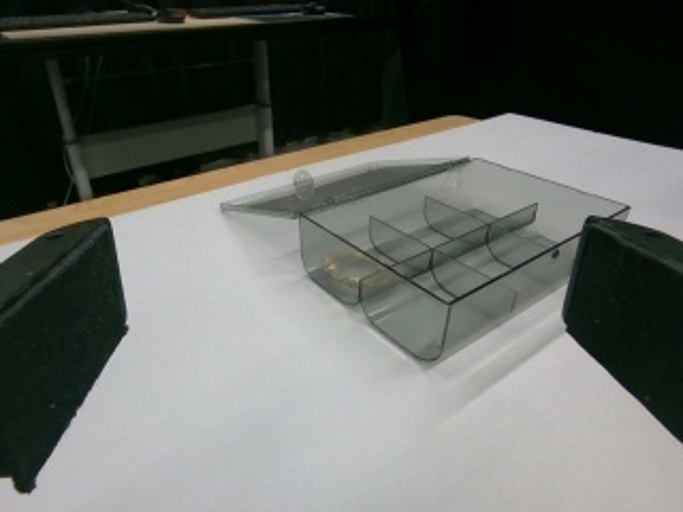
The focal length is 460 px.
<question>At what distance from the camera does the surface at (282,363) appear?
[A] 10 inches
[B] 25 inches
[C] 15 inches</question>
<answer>A</answer>
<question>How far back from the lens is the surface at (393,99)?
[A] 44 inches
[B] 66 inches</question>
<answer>B</answer>
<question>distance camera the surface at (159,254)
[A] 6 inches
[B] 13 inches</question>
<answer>B</answer>
